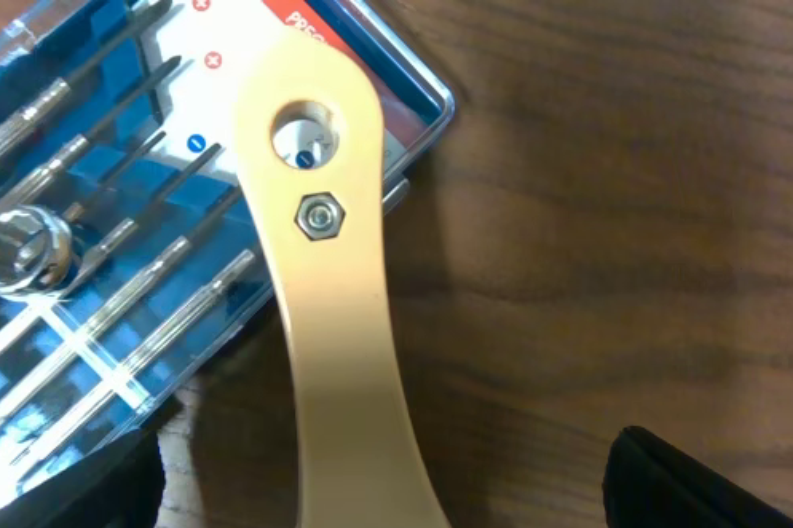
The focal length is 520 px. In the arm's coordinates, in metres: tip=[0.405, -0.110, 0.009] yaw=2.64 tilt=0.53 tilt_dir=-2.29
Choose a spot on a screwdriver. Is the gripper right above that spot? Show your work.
Screwdriver: at (37, 182)
Going straight down, the gripper lands at: (359, 474)
Offset right in the image ≈ -0.065 m
Offset up in the image ≈ 0.056 m
Image right, in the arm's axes = (cos(yaw), sin(yaw)) = (cos(2.64), sin(2.64)) = (-0.877, 0.481)
Image up, in the arm's axes = (-sin(yaw), cos(yaw)) = (-0.481, -0.877)
Move = offset right × image right + offset up × image up = -0.065 × (-0.877, 0.481) + 0.056 × (-0.481, -0.877) = (0.030, -0.080) m
Target = tip + move = (0.405, -0.110) + (0.030, -0.080) = (0.435, -0.190) m
Length of the move = √(0.030² + (-0.080)²) = 0.085 m
Lined up (within 0.02 m)? 0.085 ≥ 0.02, so no
